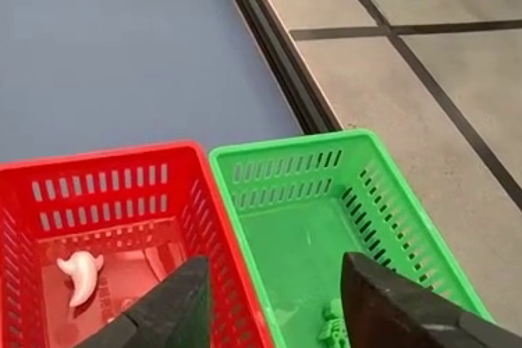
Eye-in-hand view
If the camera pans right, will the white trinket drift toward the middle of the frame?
no

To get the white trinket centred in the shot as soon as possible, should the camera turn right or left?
left

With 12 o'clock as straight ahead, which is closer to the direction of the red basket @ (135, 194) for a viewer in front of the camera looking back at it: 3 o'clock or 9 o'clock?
3 o'clock

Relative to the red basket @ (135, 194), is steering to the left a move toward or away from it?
toward

